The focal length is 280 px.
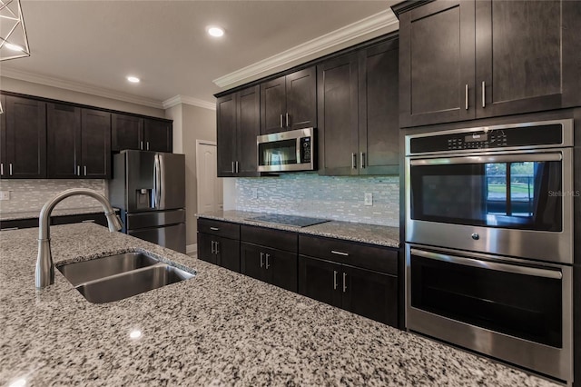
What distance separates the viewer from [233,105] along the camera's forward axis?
3334 mm

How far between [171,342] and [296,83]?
254 centimetres

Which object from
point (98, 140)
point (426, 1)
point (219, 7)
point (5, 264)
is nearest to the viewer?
point (5, 264)

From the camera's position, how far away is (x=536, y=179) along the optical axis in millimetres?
1364

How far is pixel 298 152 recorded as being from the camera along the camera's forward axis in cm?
265

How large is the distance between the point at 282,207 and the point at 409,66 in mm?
2036

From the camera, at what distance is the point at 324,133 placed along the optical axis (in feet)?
8.29

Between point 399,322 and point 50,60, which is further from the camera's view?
point 50,60

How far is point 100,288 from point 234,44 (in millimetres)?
2565

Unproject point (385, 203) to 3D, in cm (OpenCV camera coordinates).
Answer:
(85, 9, 247)

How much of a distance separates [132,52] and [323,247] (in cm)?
295

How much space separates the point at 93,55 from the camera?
3123 mm

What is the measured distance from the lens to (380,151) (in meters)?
2.19

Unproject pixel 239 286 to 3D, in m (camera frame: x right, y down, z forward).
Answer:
(-0.19, 0.34, 1.01)

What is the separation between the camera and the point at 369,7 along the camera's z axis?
88.4 inches

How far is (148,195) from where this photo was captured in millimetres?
4035

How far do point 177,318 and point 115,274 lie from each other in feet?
2.77

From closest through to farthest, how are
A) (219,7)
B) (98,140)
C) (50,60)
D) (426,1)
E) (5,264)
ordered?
(5,264), (426,1), (219,7), (50,60), (98,140)

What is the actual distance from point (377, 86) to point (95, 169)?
395cm

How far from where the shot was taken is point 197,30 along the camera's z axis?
260 centimetres

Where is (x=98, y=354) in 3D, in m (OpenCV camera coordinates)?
(-0.42, 0.36, 0.61)

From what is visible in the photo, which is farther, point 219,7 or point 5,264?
point 219,7

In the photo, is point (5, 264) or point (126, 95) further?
point (126, 95)
